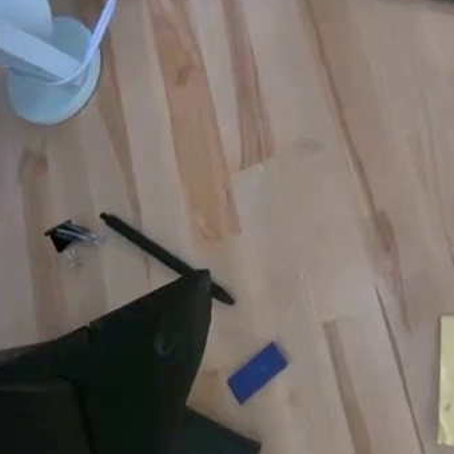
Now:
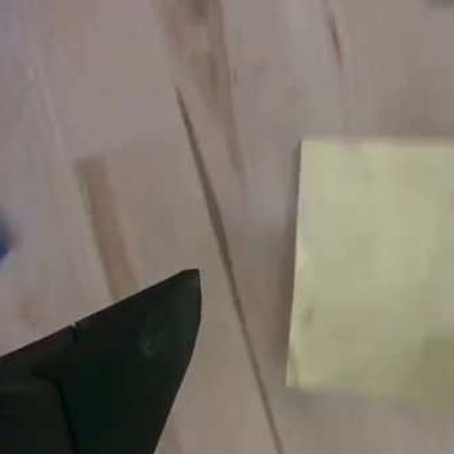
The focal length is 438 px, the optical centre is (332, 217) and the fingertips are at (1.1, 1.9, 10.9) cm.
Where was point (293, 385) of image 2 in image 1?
[442, 443]
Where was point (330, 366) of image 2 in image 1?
out of view
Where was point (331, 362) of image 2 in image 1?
out of view
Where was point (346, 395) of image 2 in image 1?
out of view
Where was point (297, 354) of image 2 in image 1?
[443, 427]
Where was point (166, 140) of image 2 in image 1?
[370, 315]
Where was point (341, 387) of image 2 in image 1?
out of view
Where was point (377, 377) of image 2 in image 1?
out of view
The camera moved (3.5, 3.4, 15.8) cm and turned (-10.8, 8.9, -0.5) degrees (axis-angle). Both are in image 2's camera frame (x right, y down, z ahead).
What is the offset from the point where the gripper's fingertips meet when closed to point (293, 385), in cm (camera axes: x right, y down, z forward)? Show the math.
Same point in image 1: (442, 443)
Lens distortion: small
With the camera's turn undone = (442, 443) rotated by (10.8, -8.9, 0.5) degrees = (365, 343)
Disparity in x = 365 − 293 = 72 px
Pixels from centre = 365 − 332 = 33 px
Depth = (focal length × move right − pixels from centre × move ahead) ÷ disparity = (438 × 3.5 − 33 × 15.8) ÷ 72 = (1533 − 521.4) ÷ 72 = 1011.6 ÷ 72 = 14.1 cm
Right of the camera = (x − centre x) × depth ÷ focal length = (293 − 332) × 14.1 ÷ 438 = -1.3 cm
Down from the camera = (y − centre y) × depth ÷ focal length = (385 − 217) × 14.1 ÷ 438 = 5.4 cm
Offset = (right, down, depth) − fingertips = (-1.3, 5.4, 14.1) − (1.1, 1.9, 10.9) = (-2.4, 3.5, 3.2) cm
Between the fingers? no
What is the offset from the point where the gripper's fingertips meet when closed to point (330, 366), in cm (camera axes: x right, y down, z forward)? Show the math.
Same point in image 1: out of view, so can't triangulate
Estimated depth ≈ 13.6 cm
Right of the camera = (x − centre x) × depth ÷ focal length = (330 − 332) × 13.6 ÷ 438 = -0.1 cm
Down from the camera = (y − centre y) × depth ÷ focal length = (366 − 217) × 13.6 ÷ 438 = 4.6 cm
Offset = (right, down, depth) − fingertips = (-0.1, 4.6, 13.6) − (1.1, 1.9, 10.9) = (-1.2, 2.7, 2.7) cm
Between the fingers? no
